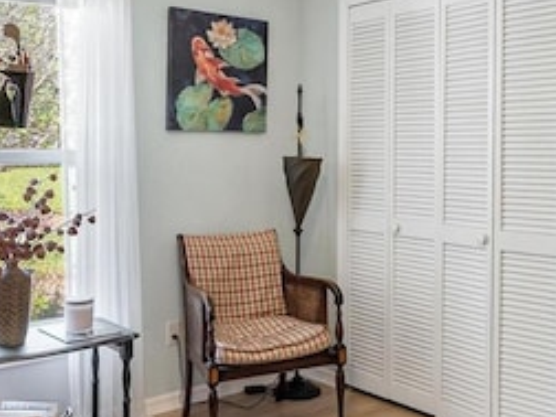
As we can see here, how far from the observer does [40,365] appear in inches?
128

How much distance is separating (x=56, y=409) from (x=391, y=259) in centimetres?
176

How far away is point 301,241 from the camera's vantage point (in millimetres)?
4137

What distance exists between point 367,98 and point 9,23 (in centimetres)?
180

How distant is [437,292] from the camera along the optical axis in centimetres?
345

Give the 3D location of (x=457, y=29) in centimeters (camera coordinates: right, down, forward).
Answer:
(84, -84, 326)

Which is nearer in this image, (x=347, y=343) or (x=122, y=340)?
(x=122, y=340)

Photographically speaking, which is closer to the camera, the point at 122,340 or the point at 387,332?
the point at 122,340

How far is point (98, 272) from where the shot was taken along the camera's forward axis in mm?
3261

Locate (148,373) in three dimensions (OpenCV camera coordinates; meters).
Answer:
(-0.64, 0.81, 3.59)

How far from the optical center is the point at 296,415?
11.7ft

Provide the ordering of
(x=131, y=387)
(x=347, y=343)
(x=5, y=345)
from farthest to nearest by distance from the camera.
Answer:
1. (x=347, y=343)
2. (x=131, y=387)
3. (x=5, y=345)

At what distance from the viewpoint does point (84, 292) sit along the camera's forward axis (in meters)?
3.25

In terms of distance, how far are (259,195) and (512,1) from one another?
1.67m

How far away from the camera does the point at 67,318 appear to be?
2.97 meters

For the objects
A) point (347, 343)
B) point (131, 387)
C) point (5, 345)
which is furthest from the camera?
point (347, 343)

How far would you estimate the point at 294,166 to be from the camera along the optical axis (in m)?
3.85

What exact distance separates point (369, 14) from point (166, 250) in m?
1.62

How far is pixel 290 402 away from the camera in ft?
12.3

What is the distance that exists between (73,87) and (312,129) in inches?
55.6

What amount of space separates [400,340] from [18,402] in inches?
71.9

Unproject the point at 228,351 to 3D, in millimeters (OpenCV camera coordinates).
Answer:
(-213, 608, 3094)

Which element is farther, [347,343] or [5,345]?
[347,343]
